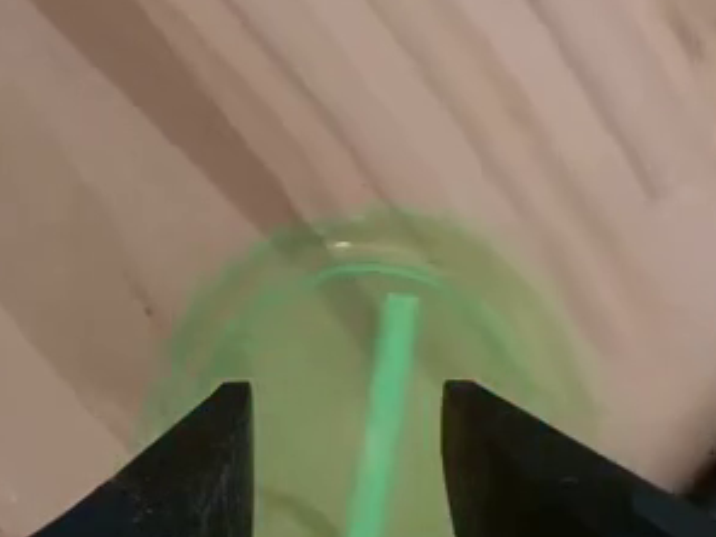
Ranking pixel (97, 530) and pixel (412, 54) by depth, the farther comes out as pixel (412, 54).
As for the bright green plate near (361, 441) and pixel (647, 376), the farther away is pixel (647, 376).
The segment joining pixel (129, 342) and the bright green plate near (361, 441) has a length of 84 mm.
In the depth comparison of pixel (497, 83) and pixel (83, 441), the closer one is pixel (83, 441).
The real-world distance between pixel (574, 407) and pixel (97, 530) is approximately 258 mm.
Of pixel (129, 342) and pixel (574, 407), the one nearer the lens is pixel (129, 342).
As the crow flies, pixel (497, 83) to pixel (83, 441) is 188 mm.
